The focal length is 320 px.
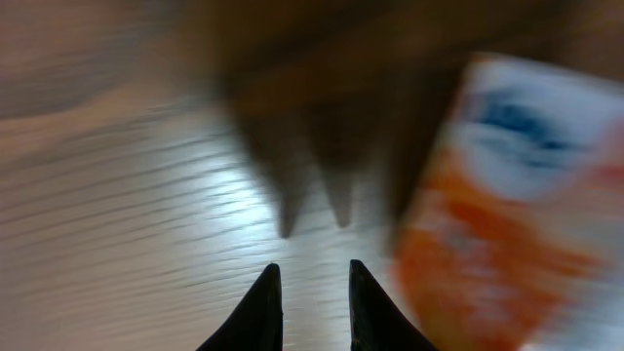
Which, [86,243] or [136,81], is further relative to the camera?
[86,243]

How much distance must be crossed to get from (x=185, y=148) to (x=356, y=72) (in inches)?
2.08

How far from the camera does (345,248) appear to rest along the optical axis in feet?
0.360

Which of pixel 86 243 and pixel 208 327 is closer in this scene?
pixel 86 243

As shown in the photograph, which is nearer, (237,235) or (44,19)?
(44,19)

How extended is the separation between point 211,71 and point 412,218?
0.076m

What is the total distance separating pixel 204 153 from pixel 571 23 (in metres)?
0.101

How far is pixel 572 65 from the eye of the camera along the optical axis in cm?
8.1

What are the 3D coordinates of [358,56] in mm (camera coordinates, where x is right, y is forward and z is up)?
(13, 81, 30)

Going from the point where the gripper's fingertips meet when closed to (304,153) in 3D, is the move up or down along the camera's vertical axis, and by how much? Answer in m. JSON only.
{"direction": "up", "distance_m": 0.041}

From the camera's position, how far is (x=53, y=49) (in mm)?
79

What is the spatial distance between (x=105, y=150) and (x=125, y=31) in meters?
0.035

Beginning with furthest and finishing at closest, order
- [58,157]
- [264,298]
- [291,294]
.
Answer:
1. [291,294]
2. [58,157]
3. [264,298]

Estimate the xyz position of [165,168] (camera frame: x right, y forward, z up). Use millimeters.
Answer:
(-43, 95, 2)

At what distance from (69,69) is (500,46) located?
0.111 m

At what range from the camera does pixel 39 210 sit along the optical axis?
0.102 m

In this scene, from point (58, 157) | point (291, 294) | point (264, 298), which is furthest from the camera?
point (291, 294)

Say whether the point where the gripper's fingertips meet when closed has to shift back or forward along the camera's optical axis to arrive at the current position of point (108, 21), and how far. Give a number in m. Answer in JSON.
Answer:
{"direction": "back", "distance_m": 0.019}

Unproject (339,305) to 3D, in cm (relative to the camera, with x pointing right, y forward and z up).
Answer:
(1.2, 12.4, -5.2)

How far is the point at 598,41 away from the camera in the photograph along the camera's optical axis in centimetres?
7.8

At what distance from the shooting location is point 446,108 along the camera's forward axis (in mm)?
87

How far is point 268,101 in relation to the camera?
0.282 ft

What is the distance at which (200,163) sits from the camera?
9.4cm

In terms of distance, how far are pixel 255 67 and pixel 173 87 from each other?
0.075 feet

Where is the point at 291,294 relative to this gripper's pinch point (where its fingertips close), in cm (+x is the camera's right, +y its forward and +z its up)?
(-0.7, 2.6, -1.1)

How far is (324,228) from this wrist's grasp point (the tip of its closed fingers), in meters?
0.021

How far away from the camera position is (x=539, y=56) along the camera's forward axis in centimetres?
8.0
